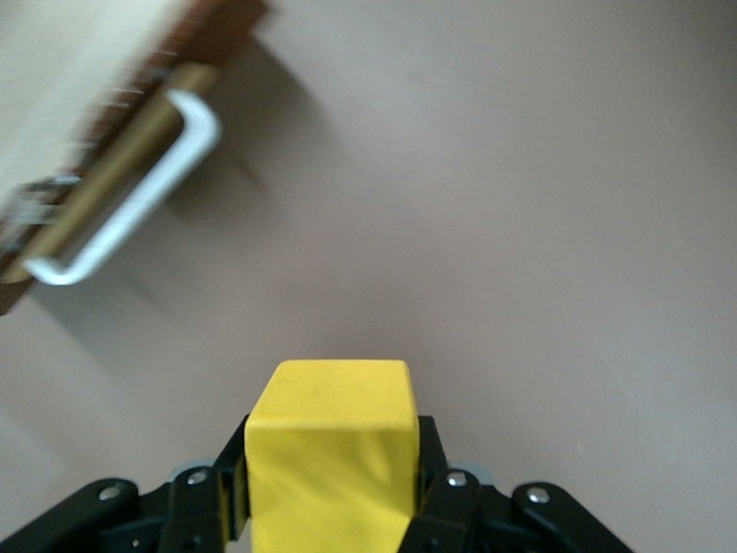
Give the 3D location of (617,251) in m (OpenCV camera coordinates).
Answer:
(0.233, -0.025, 0.418)

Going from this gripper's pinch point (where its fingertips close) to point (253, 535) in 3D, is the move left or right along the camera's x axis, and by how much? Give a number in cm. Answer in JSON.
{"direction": "left", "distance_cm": 2.4}

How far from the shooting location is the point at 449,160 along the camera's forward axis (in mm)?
415

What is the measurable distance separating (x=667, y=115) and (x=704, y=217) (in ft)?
0.33

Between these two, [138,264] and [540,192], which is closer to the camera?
[540,192]

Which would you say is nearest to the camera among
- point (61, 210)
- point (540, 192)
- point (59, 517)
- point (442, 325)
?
point (59, 517)

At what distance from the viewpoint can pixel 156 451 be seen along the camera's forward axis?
0.49 m

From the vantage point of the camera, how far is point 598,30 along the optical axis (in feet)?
1.27

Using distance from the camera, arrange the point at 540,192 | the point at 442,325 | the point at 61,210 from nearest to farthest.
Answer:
1. the point at 61,210
2. the point at 540,192
3. the point at 442,325

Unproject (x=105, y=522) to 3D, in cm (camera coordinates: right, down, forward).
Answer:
(-6.1, 5.6, 10.1)

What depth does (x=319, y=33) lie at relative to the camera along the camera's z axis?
15.89 inches

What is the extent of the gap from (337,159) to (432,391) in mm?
249

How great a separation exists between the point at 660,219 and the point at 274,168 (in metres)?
0.37

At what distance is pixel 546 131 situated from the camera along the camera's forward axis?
40.4 centimetres

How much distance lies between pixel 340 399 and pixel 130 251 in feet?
1.30

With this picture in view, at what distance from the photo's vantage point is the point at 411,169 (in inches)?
16.51

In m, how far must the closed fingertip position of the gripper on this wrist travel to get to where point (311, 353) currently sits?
0.30

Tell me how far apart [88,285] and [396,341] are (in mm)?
328

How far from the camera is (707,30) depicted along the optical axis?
381 millimetres

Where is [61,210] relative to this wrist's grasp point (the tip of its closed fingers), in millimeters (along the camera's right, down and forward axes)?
(-206, -107, 145)

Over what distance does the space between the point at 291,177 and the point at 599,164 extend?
287mm

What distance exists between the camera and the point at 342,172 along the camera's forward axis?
424 millimetres

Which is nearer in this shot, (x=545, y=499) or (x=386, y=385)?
(x=545, y=499)

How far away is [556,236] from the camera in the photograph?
0.42 m

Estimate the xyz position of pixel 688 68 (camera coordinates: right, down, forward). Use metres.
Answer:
(0.277, -0.184, 0.387)

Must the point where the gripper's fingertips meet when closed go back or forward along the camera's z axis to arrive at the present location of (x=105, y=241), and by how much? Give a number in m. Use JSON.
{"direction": "forward", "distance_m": 0.156}

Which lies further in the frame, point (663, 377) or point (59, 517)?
point (663, 377)
